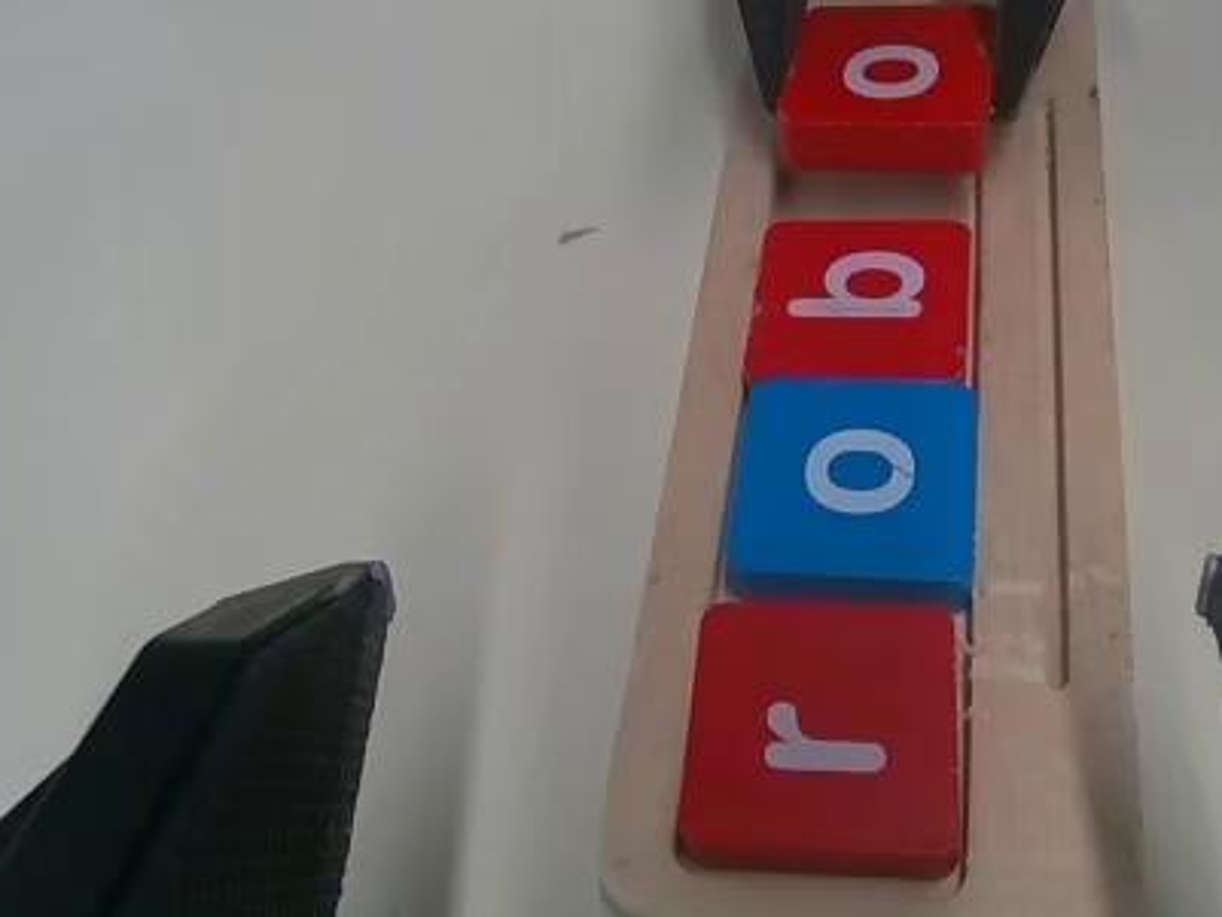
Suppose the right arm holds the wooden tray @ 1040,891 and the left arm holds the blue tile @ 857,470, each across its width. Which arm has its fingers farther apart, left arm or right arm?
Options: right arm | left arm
right arm
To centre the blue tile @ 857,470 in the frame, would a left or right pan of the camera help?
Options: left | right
right
